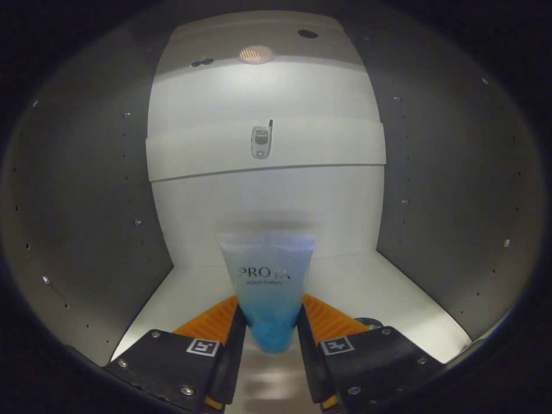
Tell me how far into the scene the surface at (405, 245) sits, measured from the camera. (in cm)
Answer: It's about 21.0 cm away.
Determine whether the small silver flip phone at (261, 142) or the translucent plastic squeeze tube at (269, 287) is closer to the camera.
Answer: The translucent plastic squeeze tube sits closer.
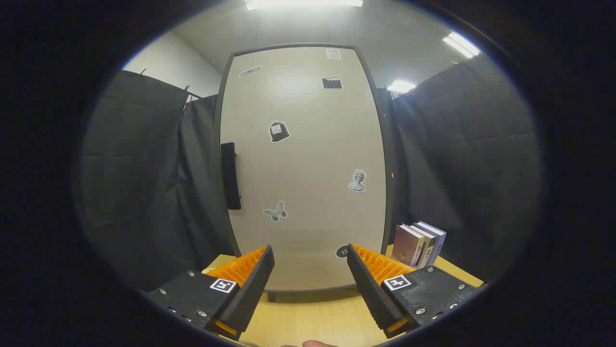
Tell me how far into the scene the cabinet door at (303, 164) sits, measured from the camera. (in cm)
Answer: It's about 30.6 cm away.
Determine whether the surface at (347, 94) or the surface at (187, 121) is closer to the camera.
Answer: The surface at (347, 94) sits closer.
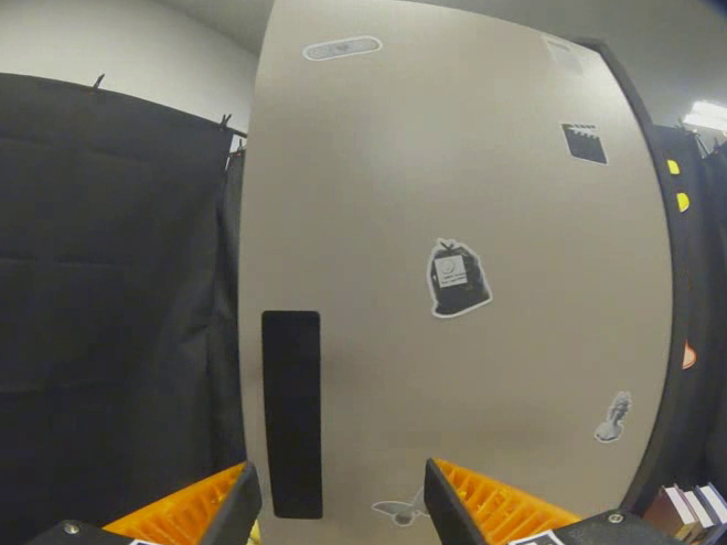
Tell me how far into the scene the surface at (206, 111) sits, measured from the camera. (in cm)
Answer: It's about 126.7 cm away.
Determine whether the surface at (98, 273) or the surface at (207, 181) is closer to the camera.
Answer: The surface at (98, 273) sits closer.
